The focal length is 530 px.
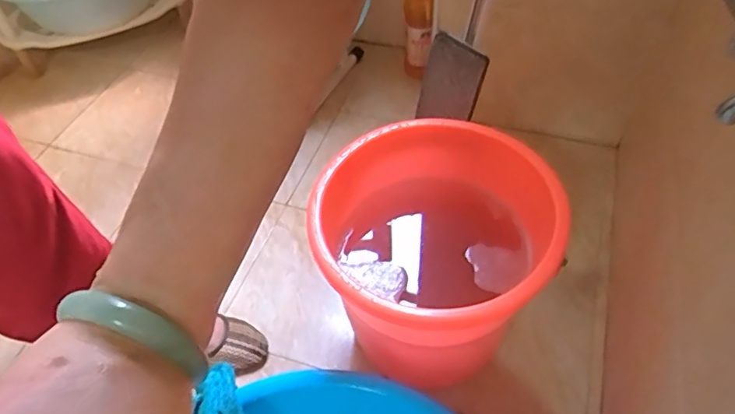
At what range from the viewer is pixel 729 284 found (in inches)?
19.69

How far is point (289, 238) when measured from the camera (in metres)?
0.98

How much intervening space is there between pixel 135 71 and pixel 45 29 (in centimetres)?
23.1

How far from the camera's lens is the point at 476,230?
2.606 ft

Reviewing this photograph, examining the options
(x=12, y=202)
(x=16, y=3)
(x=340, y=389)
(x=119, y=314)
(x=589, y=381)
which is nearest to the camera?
(x=119, y=314)

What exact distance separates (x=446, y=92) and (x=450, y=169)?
0.452ft

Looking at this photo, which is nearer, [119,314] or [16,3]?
[119,314]

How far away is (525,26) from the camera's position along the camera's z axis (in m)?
1.01

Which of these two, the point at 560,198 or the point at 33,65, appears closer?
the point at 560,198

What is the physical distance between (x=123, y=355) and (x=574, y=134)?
108.8cm

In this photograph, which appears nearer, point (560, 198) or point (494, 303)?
point (494, 303)

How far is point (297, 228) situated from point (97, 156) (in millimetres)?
520

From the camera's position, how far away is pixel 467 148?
76.8cm

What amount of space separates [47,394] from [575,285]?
0.88 m

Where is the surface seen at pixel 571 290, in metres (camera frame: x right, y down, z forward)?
(0.354, 0.145, 0.919)

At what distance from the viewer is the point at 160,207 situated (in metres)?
0.22

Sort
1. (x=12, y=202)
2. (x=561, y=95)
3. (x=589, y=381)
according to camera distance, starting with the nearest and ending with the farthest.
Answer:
(x=12, y=202)
(x=589, y=381)
(x=561, y=95)

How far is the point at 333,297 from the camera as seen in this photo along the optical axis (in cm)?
92.5

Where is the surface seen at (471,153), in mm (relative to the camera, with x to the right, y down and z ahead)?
(150, -77, 768)

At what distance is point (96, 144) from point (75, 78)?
9.68 inches

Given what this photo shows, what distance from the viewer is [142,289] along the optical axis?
0.21 m

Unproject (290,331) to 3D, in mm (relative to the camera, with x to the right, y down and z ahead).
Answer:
(-132, 212, 905)

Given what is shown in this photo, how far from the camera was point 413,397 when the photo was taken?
0.63 metres
